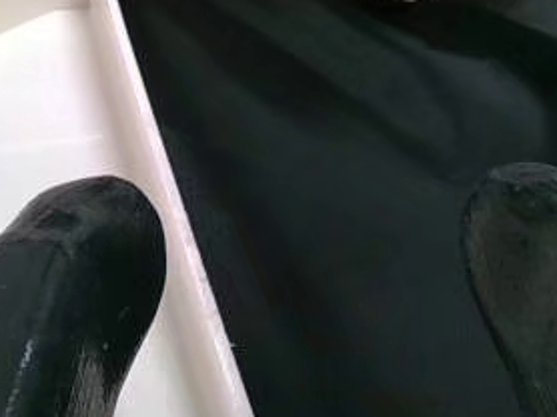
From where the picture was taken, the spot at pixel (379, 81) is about 28.6 centimeters away.
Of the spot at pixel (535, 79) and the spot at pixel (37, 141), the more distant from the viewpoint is the spot at pixel (535, 79).
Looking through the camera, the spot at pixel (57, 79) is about 24.8 centimeters away.
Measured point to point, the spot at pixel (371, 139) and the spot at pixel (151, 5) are 9.4 centimeters apart.
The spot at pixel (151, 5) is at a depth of 29.0 centimeters.
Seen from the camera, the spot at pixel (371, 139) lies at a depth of 26.9 centimeters.
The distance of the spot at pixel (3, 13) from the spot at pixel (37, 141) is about 5.0 centimeters.
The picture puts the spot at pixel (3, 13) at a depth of 25.1 centimeters.
